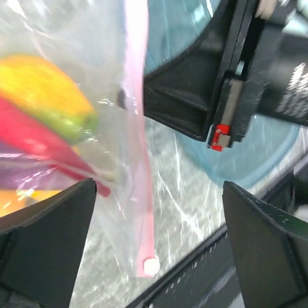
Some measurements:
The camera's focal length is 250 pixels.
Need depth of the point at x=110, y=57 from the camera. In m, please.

0.363 m

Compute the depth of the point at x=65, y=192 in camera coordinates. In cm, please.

12.1 cm

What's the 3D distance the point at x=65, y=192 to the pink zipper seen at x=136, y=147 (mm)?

74 mm

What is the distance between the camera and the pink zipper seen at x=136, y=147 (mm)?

185 mm

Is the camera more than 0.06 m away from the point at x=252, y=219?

yes

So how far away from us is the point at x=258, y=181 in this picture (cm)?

49.8 cm

